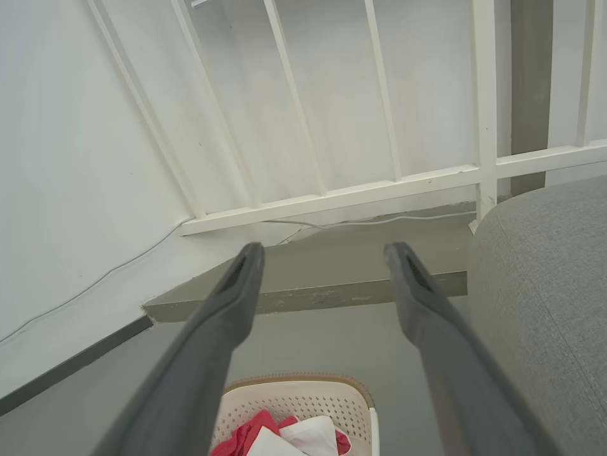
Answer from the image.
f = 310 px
Do you think the spot at pixel (78, 109) or the spot at pixel (429, 132) is closer to the camera?
=> spot at pixel (78, 109)
Of the spot at pixel (44, 47) and the spot at pixel (541, 292), which lies nearer to the camera?
=> spot at pixel (541, 292)
Depth-wise, which is further back, the spot at pixel (408, 319) or the spot at pixel (14, 57)?
=> spot at pixel (14, 57)
Is the spot at pixel (60, 49) at less than 300 mm from the camera? Write 1 for yes and 0 for no.
=> 0
What is the Euclidean distance between the spot at pixel (541, 292) and the spot at pixel (78, 109) (millimeters)? Just the number.
=> 985
